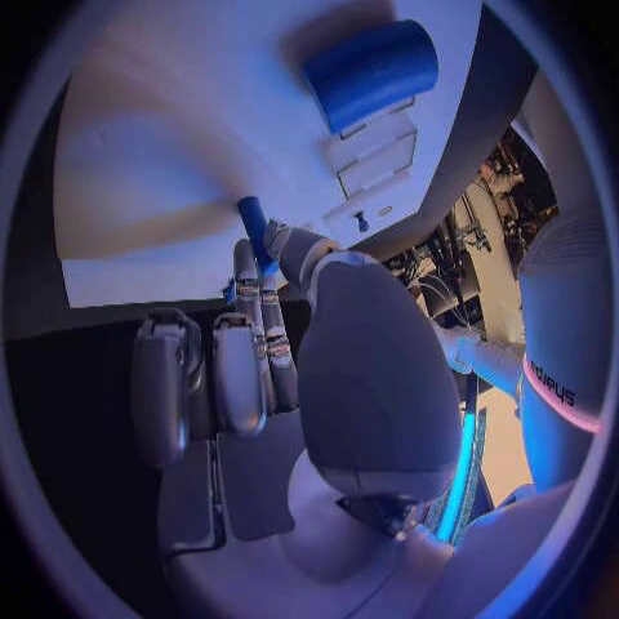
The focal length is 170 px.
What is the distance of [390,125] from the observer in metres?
0.082

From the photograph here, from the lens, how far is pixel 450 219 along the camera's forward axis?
0.492 metres

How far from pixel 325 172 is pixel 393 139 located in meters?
0.060

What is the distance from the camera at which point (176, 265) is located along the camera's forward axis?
0.150 metres

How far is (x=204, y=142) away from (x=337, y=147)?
8.3cm

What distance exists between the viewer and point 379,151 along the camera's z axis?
101mm

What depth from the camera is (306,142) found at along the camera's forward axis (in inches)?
3.80

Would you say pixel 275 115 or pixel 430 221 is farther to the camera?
pixel 430 221

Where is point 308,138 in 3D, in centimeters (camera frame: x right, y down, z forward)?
(0.3, -9.1, 9.4)

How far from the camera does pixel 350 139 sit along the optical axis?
0.299 feet

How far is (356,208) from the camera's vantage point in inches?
7.54

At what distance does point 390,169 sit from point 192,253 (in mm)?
196

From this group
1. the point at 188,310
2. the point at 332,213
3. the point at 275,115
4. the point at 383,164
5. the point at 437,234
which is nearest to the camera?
the point at 275,115

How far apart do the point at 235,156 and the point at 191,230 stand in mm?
68

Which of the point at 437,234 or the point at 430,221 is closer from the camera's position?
the point at 430,221

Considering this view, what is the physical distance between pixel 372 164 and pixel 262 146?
83mm

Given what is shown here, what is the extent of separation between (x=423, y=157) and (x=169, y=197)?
9.42 inches

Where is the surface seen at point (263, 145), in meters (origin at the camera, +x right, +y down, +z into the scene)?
(-0.026, -0.081, 0.087)

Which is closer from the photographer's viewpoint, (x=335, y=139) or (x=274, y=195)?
(x=335, y=139)

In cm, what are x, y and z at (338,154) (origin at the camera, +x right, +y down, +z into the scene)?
(2.3, -8.6, 10.1)

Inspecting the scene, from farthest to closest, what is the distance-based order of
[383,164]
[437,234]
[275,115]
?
1. [437,234]
2. [383,164]
3. [275,115]

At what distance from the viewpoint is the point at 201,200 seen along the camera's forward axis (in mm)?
102

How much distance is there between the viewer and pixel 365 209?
203 millimetres
